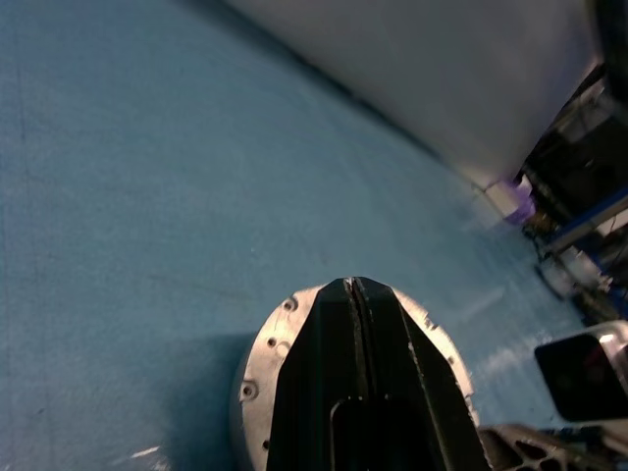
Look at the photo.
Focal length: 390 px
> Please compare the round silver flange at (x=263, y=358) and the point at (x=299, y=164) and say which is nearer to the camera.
the round silver flange at (x=263, y=358)
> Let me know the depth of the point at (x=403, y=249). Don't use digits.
thirty-four centimetres
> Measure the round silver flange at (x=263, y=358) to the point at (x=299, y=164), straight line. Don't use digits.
eighteen centimetres
